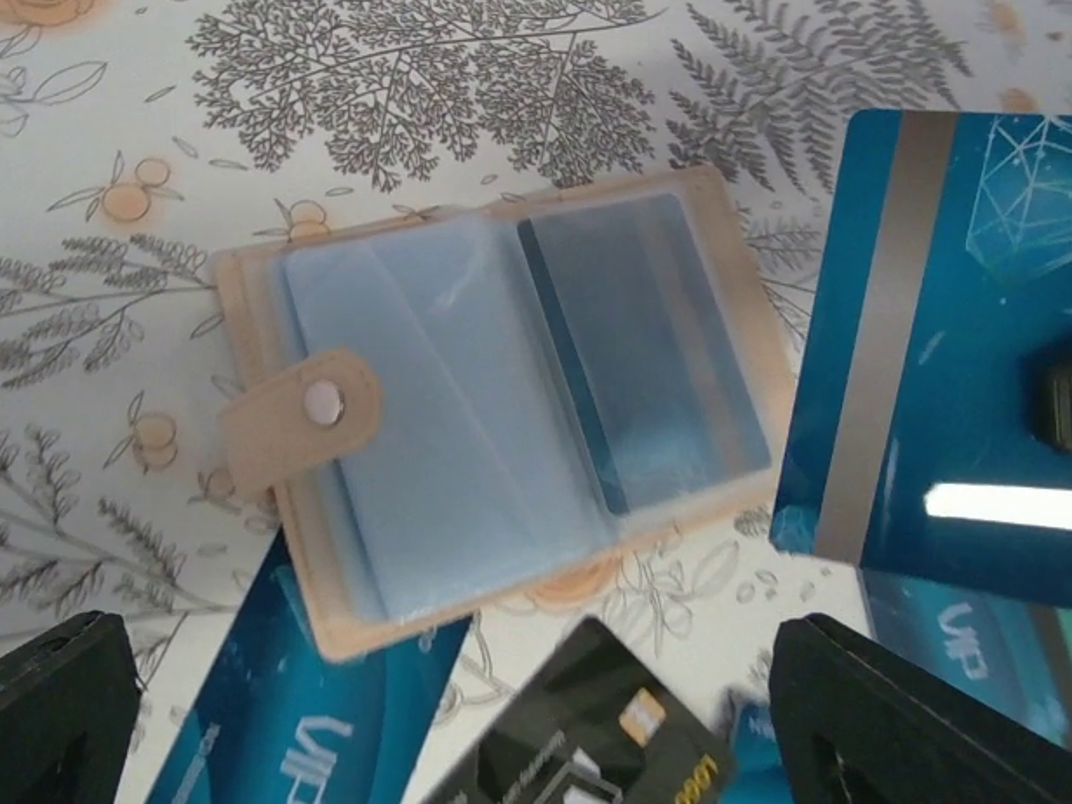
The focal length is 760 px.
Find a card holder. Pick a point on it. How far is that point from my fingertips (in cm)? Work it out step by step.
Where the fingertips would meet: at (456, 656), depth ≈ 9.5 cm
Card holder: at (554, 324), depth ≈ 20.5 cm
Ahead = object depth - fingertip depth = 20.5 - 9.5 = 11.0 cm
Right of the fingertips ≈ 2.9 cm
Down from the fingertips ≈ -5.1 cm
Distance = sqrt(ahead^2 + right^2 + down^2) = sqrt(11.0^2 + 2.9^2 + (-5.1)^2) = 12.5 cm
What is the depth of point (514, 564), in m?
0.19
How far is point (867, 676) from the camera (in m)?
0.07
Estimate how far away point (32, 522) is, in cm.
17.0
